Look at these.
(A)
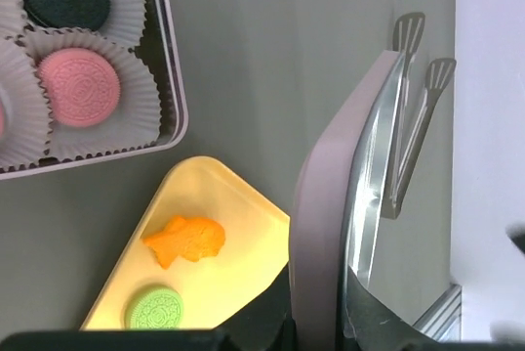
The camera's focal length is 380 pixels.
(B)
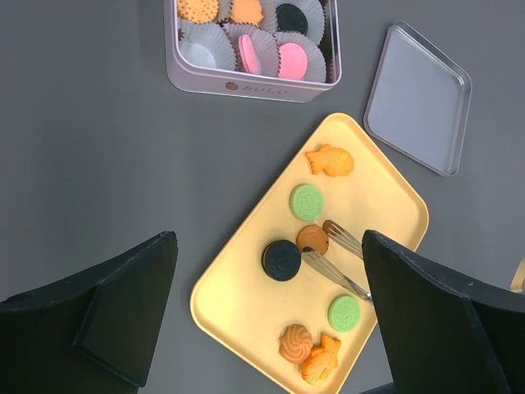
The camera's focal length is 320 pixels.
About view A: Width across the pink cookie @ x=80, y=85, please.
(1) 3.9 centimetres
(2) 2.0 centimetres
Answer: 1
